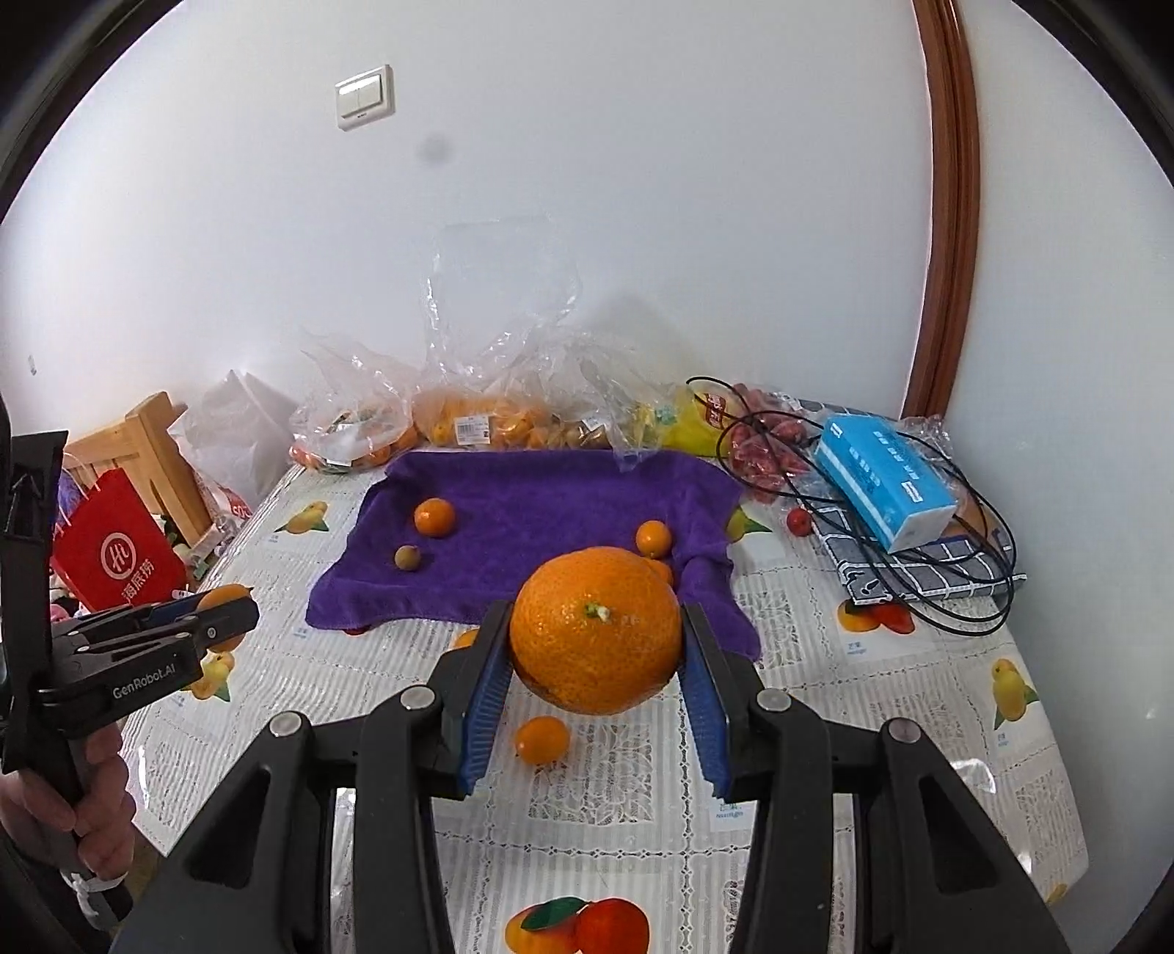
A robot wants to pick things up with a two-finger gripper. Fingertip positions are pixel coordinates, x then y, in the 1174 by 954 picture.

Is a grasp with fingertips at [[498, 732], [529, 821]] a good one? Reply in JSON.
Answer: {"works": false, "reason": "slips"}

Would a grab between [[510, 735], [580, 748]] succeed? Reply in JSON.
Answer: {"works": true}

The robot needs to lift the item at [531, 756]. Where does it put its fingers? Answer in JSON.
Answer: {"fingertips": [[533, 715], [557, 777]]}

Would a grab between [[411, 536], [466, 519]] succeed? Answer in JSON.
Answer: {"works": true}

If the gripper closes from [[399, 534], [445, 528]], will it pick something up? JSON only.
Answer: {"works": false, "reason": "finger_hits_object"}

